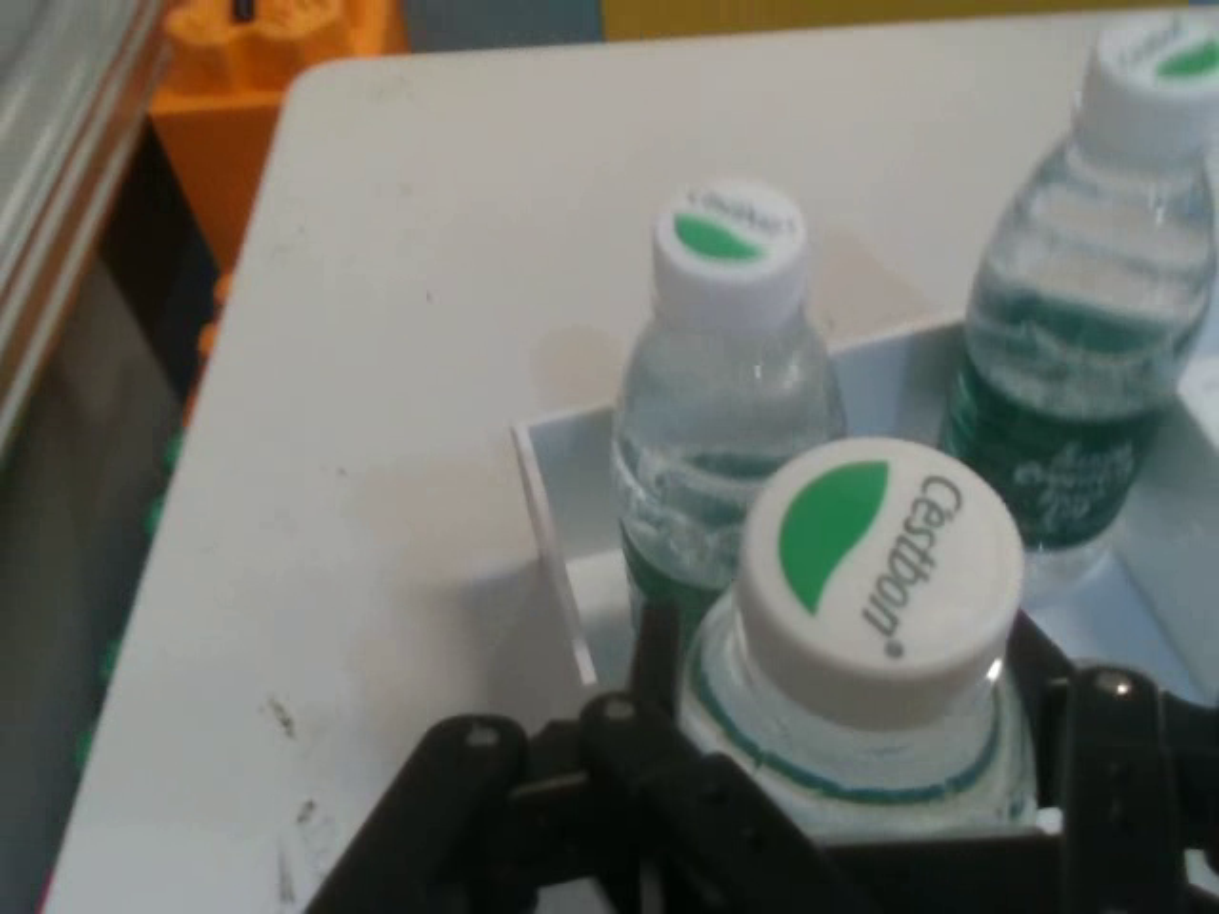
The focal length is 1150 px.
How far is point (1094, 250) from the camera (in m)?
0.292
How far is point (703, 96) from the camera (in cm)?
59.0
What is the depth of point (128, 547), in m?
0.863
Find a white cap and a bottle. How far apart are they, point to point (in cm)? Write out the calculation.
White cap: at (882, 556), depth ≈ 14.3 cm
Bottle: at (844, 675), depth ≈ 13.7 cm
Offset in the image plane ≈ 1.5 cm
Depth offset = 14.3 - 13.7 = 0.6 cm
Distance = √(offset in the image plane² + depth offset²) = √(1.5² + 0.6²) = 1.6 cm
